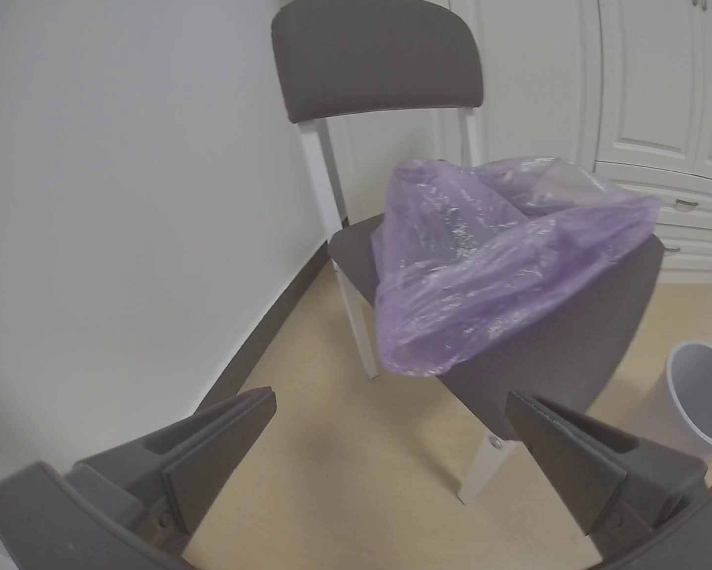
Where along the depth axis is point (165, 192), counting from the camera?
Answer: Maybe 49.4 centimeters.
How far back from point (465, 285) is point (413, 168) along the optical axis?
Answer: Estimated 10.4 centimeters.
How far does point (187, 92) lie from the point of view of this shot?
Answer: Estimated at 47.8 centimeters.
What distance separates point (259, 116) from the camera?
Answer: Close to 71.8 centimeters.
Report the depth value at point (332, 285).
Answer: 103.9 centimeters or so.
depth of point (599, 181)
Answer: Looks like 23.8 centimeters.
